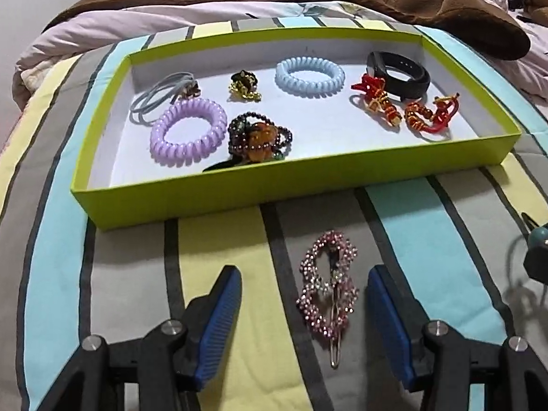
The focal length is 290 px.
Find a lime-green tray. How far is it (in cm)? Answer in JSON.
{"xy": [111, 206], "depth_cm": 11.6}
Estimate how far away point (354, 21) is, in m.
0.322
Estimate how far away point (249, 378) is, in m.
0.097
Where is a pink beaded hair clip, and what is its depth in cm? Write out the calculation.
Pixel: (342, 293)
Edge pixels: (300, 296), (355, 301)
Size in pixels = √((355 − 300)² + (301 − 296)²) = 55 px
Actual size ≈ 2.4 cm
Distance = focal length × actual size / size in pixels = 290 × 2.4 / 55 = 12.7 cm
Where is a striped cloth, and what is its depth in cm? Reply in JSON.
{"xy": [313, 407], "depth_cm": 9.2}
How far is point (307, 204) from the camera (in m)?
0.150
